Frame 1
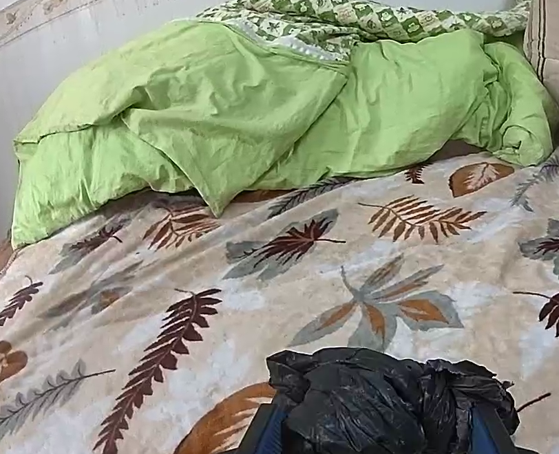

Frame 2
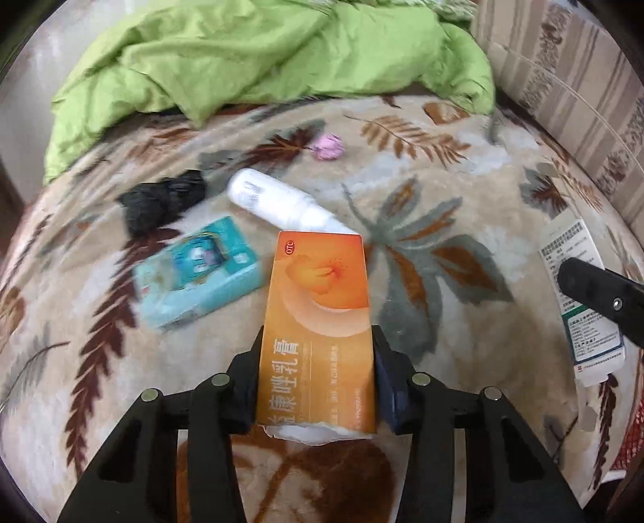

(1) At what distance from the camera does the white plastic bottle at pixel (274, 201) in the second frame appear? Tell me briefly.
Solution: 0.16 m or so.
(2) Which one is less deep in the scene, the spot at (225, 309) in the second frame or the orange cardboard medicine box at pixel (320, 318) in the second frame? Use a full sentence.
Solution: It's the orange cardboard medicine box at pixel (320, 318) in the second frame.
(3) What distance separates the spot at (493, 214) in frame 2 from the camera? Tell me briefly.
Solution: About 0.18 m from the camera.
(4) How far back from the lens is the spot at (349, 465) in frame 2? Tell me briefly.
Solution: Estimated at 0.09 m.
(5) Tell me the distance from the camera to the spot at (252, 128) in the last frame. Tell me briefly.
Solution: Estimated at 0.28 m.
